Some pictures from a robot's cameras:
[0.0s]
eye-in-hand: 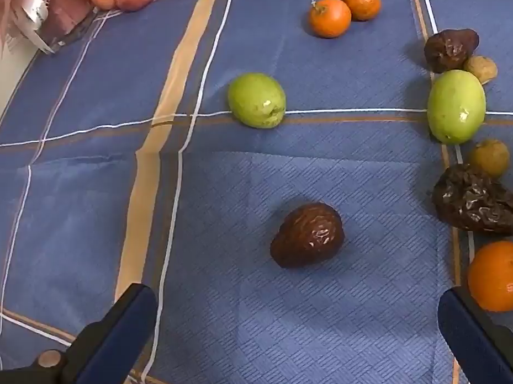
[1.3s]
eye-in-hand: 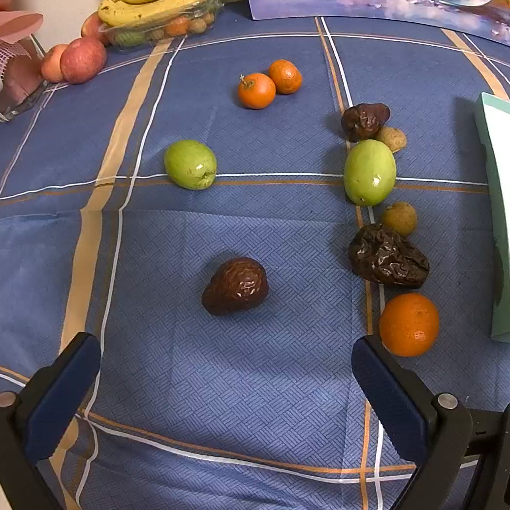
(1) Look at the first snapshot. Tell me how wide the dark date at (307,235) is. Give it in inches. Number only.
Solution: 1.7
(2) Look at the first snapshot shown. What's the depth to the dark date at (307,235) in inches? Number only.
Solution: 7.1
